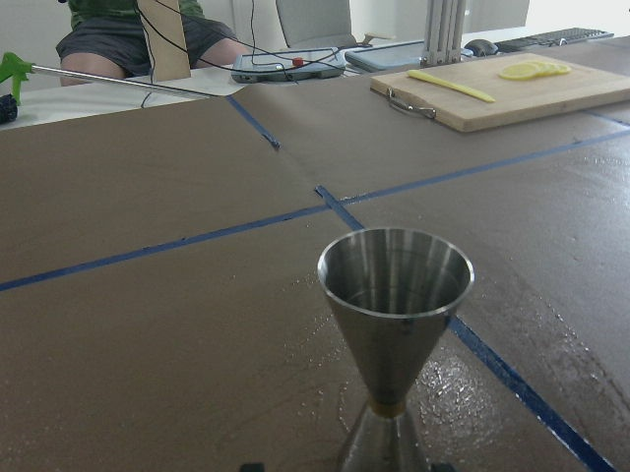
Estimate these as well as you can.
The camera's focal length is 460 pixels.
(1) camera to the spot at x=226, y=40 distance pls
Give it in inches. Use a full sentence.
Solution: The spot at x=226, y=40 sits 60.1 in from the camera.
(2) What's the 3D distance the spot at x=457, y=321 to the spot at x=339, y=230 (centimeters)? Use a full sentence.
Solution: The distance from the spot at x=457, y=321 to the spot at x=339, y=230 is 13.0 cm.
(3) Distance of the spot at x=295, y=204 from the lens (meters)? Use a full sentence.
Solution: The spot at x=295, y=204 lies at roughly 0.420 m from the camera.
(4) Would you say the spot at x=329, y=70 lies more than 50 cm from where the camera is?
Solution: yes
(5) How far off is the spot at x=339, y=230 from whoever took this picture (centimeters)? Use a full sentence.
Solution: The distance between the lens and the spot at x=339, y=230 is 38.0 cm.
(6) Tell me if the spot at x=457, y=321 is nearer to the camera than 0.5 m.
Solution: yes
